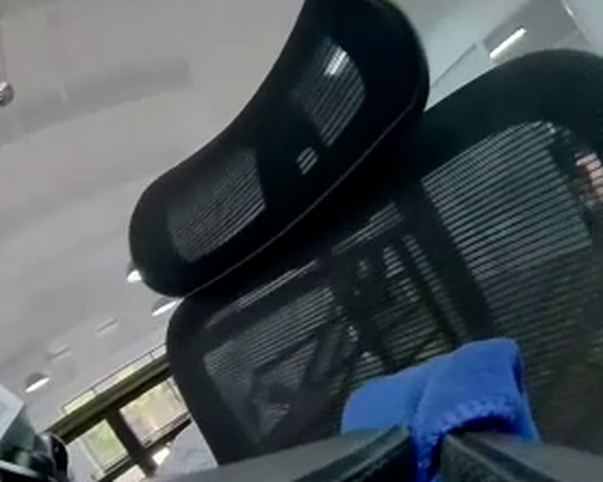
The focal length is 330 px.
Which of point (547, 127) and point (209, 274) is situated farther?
point (209, 274)

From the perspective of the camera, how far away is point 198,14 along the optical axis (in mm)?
2914

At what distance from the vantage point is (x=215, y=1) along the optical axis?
2785mm

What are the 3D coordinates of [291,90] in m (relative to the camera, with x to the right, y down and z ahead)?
(-0.013, -0.119, 0.262)

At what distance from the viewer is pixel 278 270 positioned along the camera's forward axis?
0.997ft

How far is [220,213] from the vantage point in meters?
0.340

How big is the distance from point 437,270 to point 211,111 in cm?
390.1

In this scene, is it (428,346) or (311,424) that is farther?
(311,424)

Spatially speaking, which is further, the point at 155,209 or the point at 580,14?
the point at 580,14

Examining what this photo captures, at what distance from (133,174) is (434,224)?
493.2 cm

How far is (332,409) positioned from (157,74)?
3944 millimetres

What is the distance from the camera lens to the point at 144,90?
136.69 inches

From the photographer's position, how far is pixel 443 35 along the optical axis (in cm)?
294.2

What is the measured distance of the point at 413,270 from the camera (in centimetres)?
21.2

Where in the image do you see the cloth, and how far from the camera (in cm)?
(439,413), 9.0 cm

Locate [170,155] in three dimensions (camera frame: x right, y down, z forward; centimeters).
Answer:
(-179.3, -113.3, 459.5)

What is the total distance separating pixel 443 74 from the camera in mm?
3170

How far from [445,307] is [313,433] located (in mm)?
179
